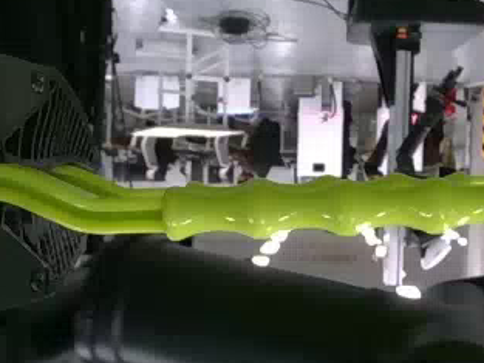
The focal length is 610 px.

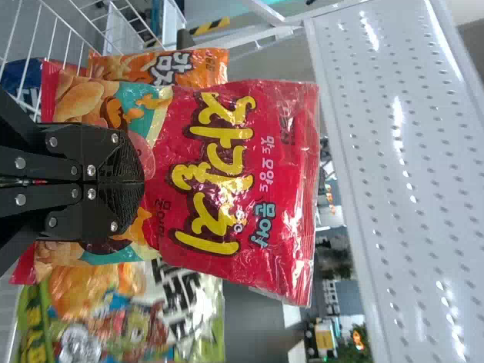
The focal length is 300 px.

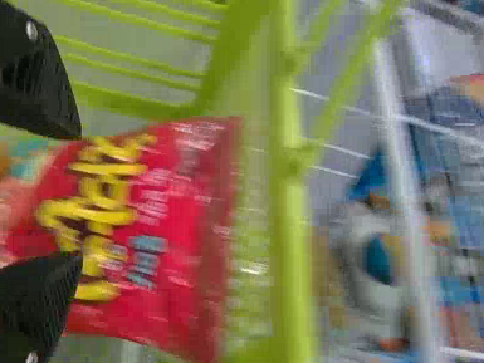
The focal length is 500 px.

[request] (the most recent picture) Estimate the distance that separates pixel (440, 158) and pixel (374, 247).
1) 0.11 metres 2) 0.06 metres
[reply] 1)
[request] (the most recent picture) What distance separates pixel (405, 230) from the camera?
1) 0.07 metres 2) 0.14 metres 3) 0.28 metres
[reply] 3)
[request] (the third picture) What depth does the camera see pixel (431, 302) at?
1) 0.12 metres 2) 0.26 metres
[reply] 2)
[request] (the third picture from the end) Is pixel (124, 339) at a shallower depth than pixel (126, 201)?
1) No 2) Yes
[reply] 1)
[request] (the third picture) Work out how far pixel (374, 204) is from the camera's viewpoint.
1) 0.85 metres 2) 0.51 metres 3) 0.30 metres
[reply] 2)
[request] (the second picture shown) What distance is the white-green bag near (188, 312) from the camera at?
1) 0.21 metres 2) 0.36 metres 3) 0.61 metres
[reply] 2)
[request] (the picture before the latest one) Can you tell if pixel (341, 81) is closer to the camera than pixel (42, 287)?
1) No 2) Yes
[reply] 1)
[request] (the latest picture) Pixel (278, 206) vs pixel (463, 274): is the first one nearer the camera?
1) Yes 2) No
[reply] 1)
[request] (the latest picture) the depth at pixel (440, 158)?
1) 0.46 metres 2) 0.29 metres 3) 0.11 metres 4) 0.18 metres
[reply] 1)
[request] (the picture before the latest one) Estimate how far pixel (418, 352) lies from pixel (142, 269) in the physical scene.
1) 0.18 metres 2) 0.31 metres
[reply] 2)
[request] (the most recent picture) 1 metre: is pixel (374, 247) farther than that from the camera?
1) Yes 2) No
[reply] 2)
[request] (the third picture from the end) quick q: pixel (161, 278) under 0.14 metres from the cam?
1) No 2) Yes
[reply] 1)
